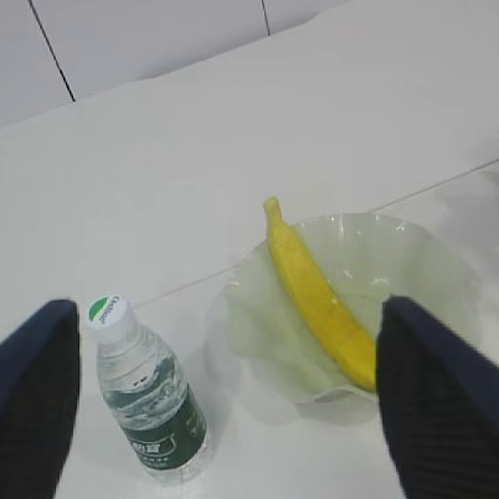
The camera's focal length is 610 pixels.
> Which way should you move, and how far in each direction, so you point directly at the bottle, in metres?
Left: 0.052 m; down: 0.217 m
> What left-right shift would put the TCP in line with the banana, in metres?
Right: 0.098 m
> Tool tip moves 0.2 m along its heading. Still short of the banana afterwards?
Yes
